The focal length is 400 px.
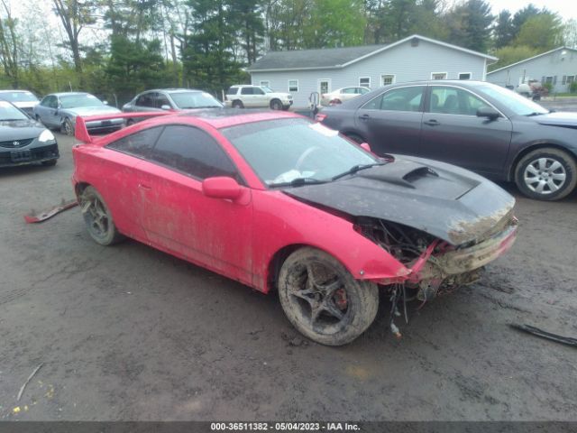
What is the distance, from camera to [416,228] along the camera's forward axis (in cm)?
244

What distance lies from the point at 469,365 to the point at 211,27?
36.4 m

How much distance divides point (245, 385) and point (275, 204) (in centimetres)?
116

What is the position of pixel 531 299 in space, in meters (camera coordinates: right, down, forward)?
(1.93, 0.66, 3.16)

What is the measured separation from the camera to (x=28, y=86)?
31359mm

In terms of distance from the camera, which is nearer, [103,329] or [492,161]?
[103,329]

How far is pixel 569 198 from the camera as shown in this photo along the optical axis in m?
5.56

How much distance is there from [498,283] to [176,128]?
311 centimetres

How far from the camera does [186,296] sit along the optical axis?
3385 millimetres

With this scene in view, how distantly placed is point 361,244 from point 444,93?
4.63 meters

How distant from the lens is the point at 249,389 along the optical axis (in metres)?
2.36

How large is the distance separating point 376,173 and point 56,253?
11.6 ft

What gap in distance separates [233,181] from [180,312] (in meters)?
1.16

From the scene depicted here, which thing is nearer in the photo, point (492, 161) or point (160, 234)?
point (160, 234)

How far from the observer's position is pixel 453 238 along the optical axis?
7.73 feet

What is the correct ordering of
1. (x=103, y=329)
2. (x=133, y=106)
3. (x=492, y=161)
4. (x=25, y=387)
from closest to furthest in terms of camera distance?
(x=25, y=387), (x=103, y=329), (x=492, y=161), (x=133, y=106)

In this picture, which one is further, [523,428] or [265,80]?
[265,80]

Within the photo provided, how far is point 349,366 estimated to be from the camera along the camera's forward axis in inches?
99.0

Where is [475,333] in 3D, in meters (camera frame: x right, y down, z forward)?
(1.31, 0.82, 2.79)

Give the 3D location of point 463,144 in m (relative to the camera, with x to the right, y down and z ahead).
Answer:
(2.54, -1.04, 5.78)

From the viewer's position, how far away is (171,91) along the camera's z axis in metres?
12.2

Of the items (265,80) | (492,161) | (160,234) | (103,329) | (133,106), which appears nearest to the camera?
(103,329)

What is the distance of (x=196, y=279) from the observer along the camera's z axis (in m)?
3.67
